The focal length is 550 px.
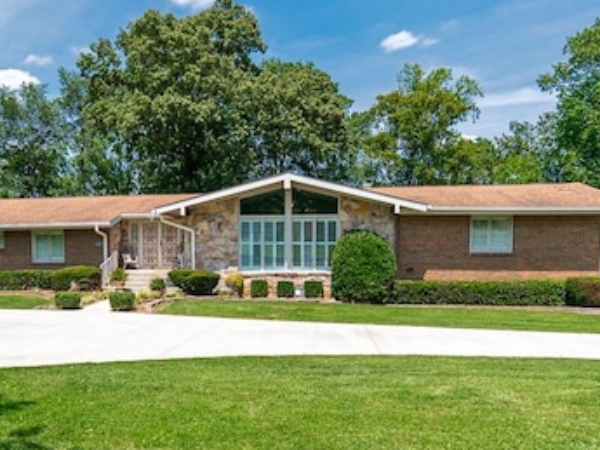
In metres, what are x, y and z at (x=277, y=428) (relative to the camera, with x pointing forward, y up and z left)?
(4.73, -1.81, 0.21)

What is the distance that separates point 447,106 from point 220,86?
14958 millimetres

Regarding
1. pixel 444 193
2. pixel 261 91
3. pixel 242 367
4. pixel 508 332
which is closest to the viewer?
pixel 242 367

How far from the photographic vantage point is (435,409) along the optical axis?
546 centimetres

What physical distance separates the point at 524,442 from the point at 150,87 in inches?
1146

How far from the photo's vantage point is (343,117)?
32395 millimetres

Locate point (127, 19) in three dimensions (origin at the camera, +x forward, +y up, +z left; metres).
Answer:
(32.21, 12.05, 10.28)

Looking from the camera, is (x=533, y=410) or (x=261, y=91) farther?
(x=261, y=91)

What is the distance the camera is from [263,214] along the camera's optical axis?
64.2 ft

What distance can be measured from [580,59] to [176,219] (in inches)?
1025

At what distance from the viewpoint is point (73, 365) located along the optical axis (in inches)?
273

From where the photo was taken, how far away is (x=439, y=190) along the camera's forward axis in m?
23.0

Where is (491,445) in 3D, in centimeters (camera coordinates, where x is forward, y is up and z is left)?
(457, -180, -152)

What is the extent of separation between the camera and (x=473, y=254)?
1999cm

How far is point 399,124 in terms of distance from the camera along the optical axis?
3752 cm

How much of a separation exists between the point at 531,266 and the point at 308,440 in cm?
1720

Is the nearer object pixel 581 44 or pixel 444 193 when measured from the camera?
pixel 444 193

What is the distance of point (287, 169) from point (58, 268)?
647 inches

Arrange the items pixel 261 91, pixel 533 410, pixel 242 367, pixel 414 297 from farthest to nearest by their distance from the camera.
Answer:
1. pixel 261 91
2. pixel 414 297
3. pixel 242 367
4. pixel 533 410

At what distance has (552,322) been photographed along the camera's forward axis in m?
13.8

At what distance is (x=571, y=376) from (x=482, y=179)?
123ft

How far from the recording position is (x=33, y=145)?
40.0 meters
